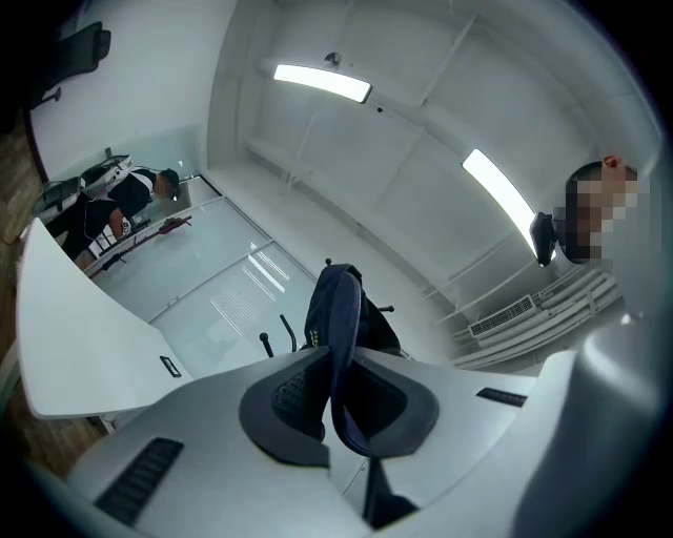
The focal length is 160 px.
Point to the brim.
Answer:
(345, 364)

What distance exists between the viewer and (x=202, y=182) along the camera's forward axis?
70.87 inches

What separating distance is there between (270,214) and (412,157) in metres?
1.725

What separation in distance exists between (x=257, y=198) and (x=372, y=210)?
1.544 meters

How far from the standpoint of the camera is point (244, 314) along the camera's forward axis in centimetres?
114.0

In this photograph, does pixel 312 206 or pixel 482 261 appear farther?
pixel 312 206

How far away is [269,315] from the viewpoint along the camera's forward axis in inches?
48.01

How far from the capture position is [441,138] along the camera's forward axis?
104.6cm

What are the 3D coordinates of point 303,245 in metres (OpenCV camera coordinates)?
(-0.356, -0.263, 1.763)

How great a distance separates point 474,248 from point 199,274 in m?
2.740

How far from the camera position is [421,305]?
1.879 m

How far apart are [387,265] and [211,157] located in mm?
3124

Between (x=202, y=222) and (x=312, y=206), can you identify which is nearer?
(x=202, y=222)

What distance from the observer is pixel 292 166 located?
77.72 inches

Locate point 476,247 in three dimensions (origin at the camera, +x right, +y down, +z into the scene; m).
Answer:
(1.529, -0.228, 1.368)

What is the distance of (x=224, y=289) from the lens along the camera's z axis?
1185 mm

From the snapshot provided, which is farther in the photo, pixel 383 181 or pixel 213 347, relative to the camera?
pixel 383 181

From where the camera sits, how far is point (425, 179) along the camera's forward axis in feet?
4.401
